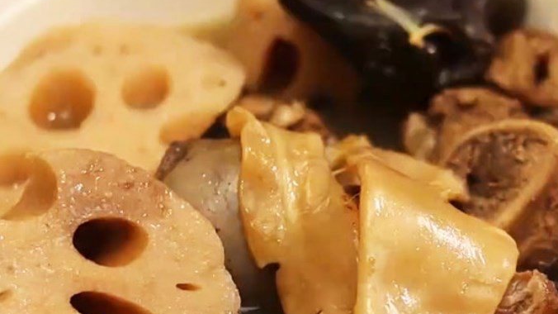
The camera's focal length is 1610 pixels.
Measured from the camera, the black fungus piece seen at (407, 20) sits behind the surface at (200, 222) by 6.0 cm.
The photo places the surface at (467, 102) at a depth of 37.3 cm.
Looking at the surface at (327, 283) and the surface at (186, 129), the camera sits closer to the surface at (327, 283).
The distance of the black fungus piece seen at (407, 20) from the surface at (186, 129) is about 5.9 cm.
